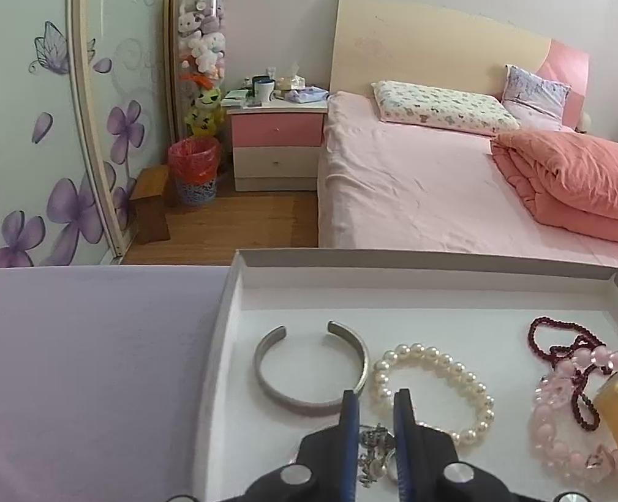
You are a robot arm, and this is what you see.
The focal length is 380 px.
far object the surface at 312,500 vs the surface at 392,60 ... the surface at 392,60
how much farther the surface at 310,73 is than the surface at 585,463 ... 172.0 centimeters
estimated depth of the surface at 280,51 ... 179.5 centimeters
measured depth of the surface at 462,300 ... 25.9 centimeters
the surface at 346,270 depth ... 26.1 centimeters
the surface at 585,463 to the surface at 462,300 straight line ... 14.7 centimeters
